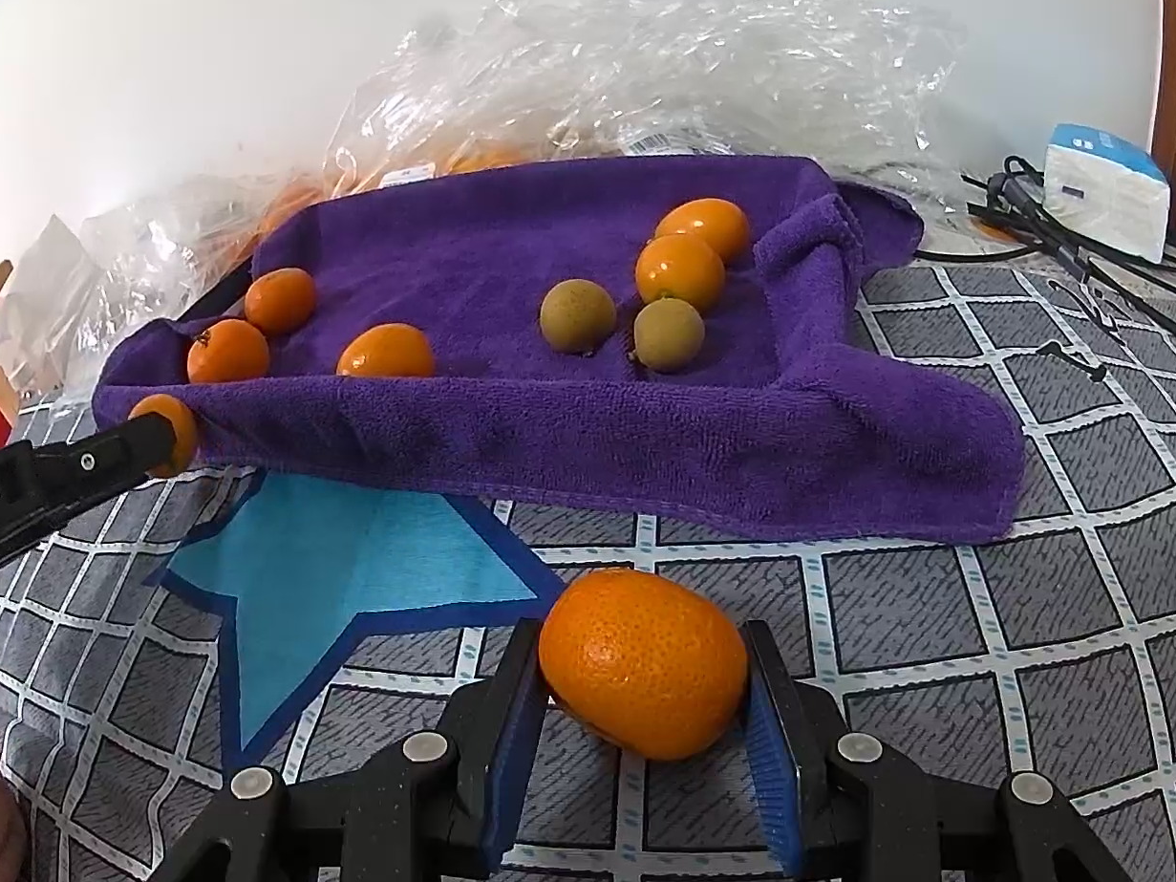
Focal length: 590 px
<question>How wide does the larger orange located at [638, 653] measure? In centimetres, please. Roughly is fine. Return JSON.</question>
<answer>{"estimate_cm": 4}</answer>
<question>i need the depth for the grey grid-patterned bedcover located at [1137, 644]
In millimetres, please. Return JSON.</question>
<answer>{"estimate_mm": 105}</answer>
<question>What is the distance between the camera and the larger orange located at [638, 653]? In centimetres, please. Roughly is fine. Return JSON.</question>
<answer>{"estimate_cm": 9}</answer>
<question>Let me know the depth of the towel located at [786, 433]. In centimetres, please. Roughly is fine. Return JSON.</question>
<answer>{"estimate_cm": 13}</answer>
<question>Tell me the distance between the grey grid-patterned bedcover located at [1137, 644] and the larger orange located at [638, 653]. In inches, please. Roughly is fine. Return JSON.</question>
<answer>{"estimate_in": 5}</answer>
